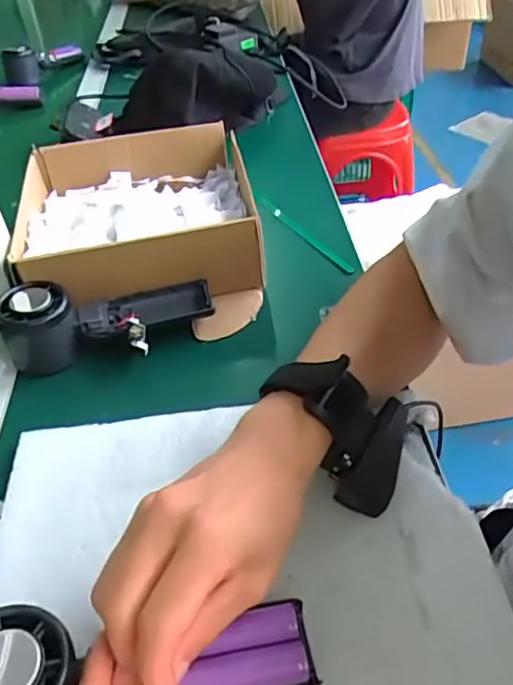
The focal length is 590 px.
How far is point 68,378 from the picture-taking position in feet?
1.53

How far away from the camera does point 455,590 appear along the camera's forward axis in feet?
1.05

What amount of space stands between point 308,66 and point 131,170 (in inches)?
20.66

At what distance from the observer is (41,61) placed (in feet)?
3.27

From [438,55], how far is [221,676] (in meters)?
1.84

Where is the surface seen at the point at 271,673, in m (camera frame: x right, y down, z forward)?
(0.007, 0.153, 0.281)

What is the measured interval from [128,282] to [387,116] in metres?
1.20

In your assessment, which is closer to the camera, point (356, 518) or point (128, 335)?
point (356, 518)

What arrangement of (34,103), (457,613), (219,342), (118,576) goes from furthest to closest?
(34,103) > (219,342) > (457,613) > (118,576)

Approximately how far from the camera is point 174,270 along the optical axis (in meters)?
0.49

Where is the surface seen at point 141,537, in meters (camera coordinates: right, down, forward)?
(-0.050, 0.084, 0.259)

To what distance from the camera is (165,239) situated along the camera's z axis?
0.47 m

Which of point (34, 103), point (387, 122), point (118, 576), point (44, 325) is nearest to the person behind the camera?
point (118, 576)

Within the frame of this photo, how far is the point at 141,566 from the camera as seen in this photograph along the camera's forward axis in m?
0.25

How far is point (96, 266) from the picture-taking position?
1.548 feet

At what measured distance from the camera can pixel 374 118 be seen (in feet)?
4.77

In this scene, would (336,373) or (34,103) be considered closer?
(336,373)

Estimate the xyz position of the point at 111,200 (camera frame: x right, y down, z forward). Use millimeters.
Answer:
(-139, -136, 567)

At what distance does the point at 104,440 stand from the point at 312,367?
0.515 feet

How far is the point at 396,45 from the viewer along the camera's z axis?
130.9 centimetres

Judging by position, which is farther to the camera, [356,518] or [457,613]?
[356,518]

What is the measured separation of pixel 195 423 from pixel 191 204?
23.3 centimetres

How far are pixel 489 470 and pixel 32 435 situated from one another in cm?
107.5
